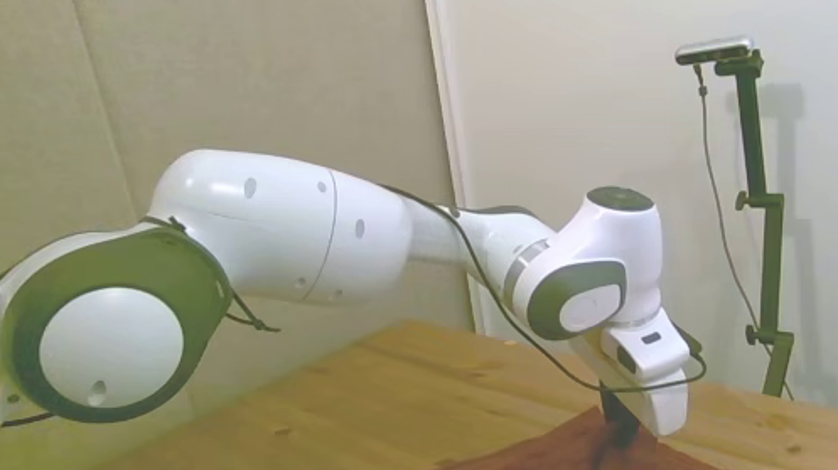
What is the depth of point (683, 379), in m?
0.692
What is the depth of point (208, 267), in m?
0.416
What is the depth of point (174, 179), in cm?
44.1
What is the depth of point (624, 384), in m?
0.744
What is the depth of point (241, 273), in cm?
45.5
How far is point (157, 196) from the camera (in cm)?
44.5
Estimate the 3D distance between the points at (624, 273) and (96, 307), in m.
0.444
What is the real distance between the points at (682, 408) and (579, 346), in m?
0.169
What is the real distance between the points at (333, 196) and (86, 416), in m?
0.206
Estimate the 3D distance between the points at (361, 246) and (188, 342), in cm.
13.9
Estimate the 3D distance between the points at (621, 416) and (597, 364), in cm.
6.9
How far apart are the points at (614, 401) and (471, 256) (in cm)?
27.3
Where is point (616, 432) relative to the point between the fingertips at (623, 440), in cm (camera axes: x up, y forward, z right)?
1.0, 0.3, -0.8
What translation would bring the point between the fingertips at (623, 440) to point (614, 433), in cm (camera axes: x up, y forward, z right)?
0.8, 0.3, -1.0
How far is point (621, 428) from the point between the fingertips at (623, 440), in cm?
4.2
